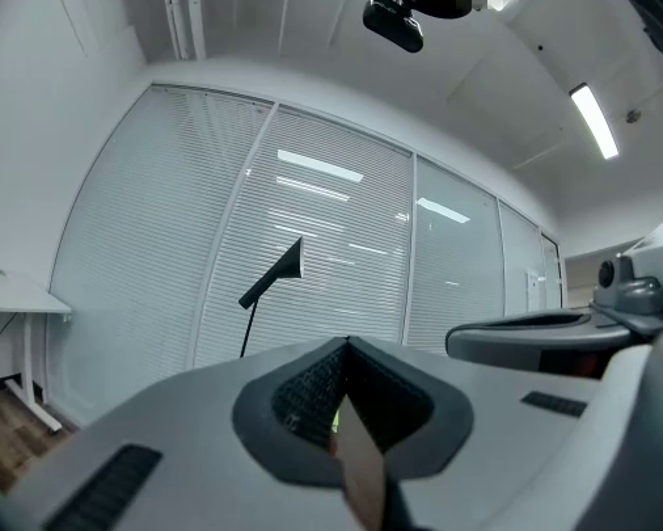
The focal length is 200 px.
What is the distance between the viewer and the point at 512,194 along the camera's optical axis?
1696 millimetres

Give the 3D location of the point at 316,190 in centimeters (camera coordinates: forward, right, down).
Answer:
(108.9, -9.1, -43.0)

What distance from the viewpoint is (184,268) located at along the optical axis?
2.796 ft

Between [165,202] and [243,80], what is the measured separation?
1068 millimetres

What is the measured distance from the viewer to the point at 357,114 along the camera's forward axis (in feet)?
4.10

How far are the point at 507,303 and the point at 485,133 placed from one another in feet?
6.94

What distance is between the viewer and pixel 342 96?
4.080 ft

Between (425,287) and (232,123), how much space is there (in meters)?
1.61

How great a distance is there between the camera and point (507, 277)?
1431 millimetres

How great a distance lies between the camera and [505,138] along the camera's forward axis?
182.7cm

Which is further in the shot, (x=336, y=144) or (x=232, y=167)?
(x=336, y=144)

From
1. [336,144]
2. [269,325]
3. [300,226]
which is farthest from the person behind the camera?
[336,144]

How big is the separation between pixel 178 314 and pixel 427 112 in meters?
2.52

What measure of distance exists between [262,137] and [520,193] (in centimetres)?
293.7

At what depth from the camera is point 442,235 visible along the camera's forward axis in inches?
50.05

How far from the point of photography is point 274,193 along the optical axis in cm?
102.5

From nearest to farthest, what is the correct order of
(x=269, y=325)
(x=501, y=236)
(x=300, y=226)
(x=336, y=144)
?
1. (x=269, y=325)
2. (x=300, y=226)
3. (x=336, y=144)
4. (x=501, y=236)

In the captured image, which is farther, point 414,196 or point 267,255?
point 414,196

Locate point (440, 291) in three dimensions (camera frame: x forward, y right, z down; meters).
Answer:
(1.198, 0.718, 0.186)

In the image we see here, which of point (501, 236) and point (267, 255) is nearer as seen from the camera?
point (267, 255)

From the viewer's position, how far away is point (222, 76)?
1.00 m

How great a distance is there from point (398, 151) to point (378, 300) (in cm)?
112.5

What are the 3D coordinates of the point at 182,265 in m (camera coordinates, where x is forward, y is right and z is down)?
(0.852, -0.721, 0.014)
